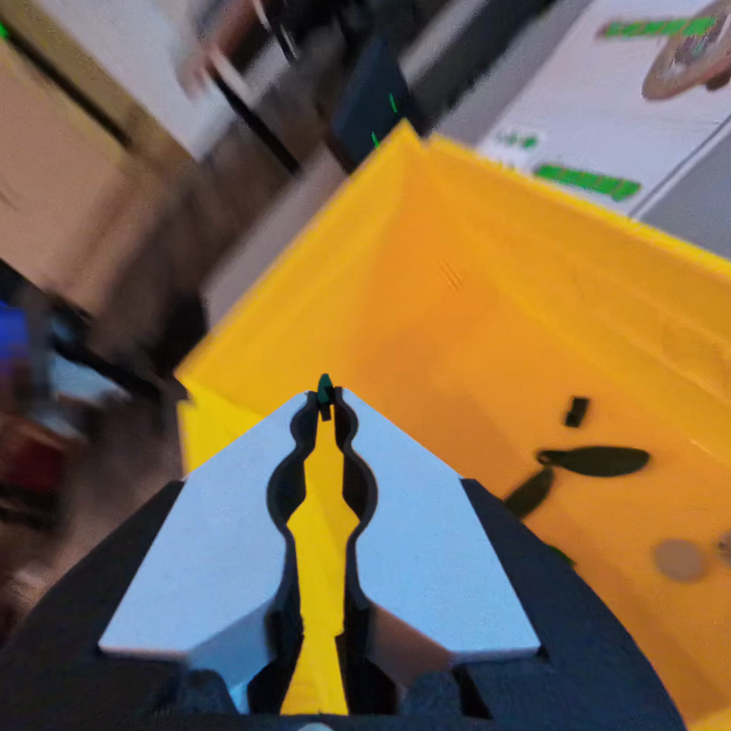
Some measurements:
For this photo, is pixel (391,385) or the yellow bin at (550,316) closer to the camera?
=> The yellow bin at (550,316)
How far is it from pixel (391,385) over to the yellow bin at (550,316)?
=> 11.3 cm
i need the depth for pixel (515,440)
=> 24.4 cm
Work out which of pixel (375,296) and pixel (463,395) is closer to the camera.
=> Pixel (463,395)
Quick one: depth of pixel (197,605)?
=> 6.3 cm
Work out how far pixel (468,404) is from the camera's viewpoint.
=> 27.5 cm
